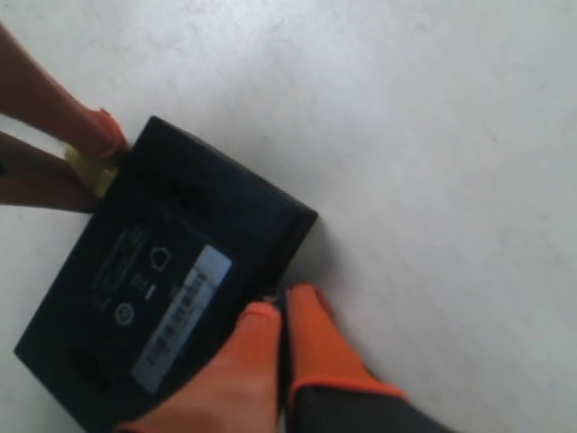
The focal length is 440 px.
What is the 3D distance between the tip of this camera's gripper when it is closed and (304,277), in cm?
1.6

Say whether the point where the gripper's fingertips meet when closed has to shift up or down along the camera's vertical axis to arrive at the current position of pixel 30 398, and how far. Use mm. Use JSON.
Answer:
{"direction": "down", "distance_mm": 38}

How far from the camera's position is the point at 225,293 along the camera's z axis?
11.0cm

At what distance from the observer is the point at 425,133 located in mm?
126

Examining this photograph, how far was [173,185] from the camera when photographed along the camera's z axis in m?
0.119

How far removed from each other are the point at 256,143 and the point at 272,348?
74 mm

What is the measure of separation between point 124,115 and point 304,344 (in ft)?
0.376

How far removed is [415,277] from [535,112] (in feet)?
0.175

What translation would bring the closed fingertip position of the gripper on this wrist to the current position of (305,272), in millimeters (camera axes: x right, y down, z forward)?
(6, -10, 12)

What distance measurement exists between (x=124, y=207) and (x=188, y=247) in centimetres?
2.4

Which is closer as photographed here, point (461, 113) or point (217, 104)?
point (461, 113)

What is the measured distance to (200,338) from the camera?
0.110 m

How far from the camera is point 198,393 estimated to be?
0.068 metres

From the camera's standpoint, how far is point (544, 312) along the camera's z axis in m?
0.110

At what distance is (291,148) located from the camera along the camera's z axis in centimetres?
13.8

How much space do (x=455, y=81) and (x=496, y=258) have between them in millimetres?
50

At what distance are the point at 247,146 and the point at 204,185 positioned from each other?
0.101 ft

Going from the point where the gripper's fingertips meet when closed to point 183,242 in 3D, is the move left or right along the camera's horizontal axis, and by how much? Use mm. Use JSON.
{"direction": "left", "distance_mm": 26}

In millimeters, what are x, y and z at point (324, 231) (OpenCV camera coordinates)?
(11, 9, 131)

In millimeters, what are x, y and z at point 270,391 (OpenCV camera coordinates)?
(-3, 30, 69)

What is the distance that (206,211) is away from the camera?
0.115 meters

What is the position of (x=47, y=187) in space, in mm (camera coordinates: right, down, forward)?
(-70, -4, 130)

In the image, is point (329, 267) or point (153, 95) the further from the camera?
point (153, 95)

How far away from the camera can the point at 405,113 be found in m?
0.128

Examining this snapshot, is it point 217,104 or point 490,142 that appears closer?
point 490,142
